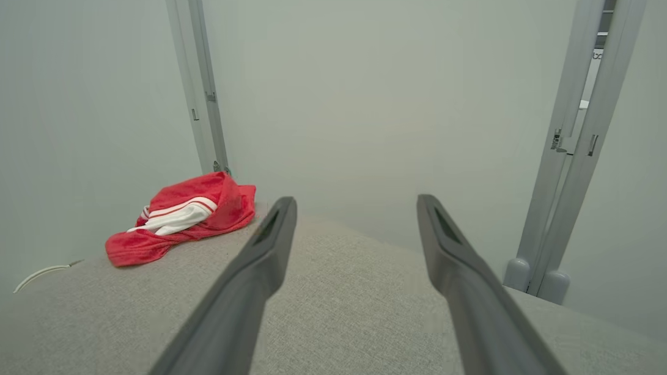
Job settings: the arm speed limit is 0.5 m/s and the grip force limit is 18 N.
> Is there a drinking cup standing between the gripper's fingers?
No, there is no cup between the fingers.
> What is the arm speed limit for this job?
0.5 m/s
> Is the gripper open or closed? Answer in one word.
Open
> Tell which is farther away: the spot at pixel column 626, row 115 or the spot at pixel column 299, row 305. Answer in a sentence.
Of the spot at pixel column 626, row 115 and the spot at pixel column 299, row 305, the more distant from the viewpoint is the spot at pixel column 626, row 115.
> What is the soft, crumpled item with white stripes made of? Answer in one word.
Fabric
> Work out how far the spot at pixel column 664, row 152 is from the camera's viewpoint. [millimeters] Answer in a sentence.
From where the picture was taken, the spot at pixel column 664, row 152 is about 403 mm away.
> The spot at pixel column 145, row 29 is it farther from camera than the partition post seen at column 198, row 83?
No
